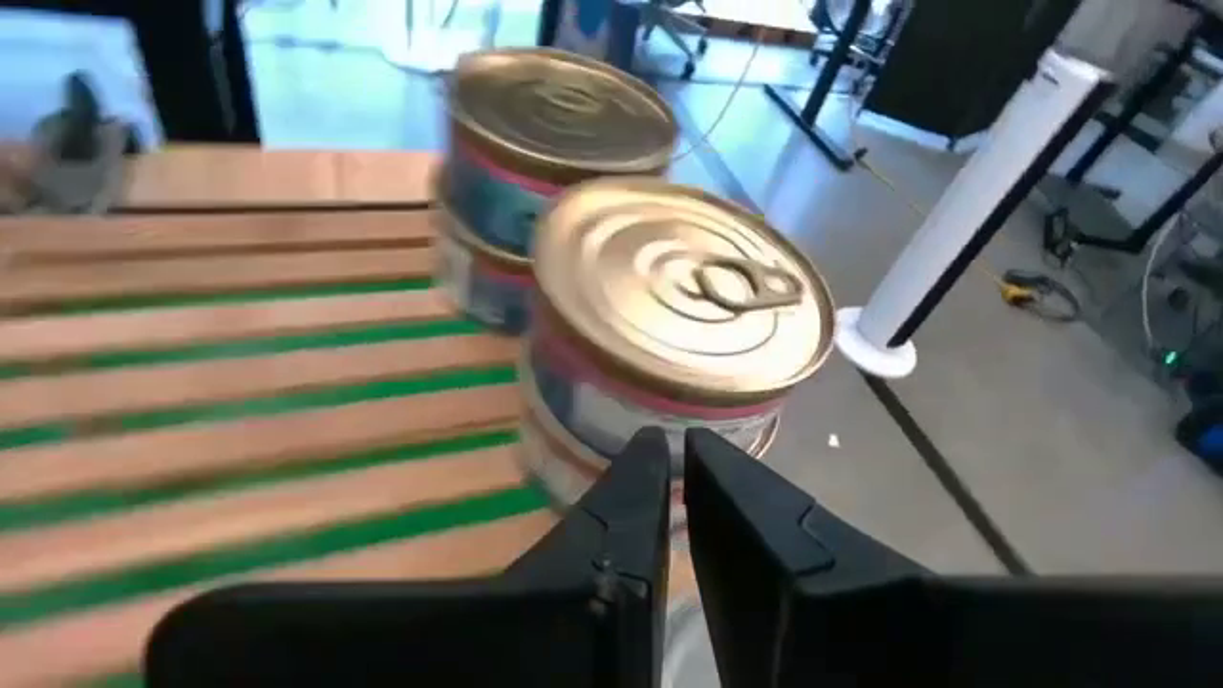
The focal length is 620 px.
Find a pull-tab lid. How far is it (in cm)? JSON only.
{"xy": [677, 283], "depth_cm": 16.6}
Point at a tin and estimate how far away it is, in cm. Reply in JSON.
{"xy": [562, 123], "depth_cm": 21.0}
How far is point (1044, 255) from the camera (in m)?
2.75
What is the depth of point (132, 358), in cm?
20.8
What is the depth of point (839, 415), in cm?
178.8
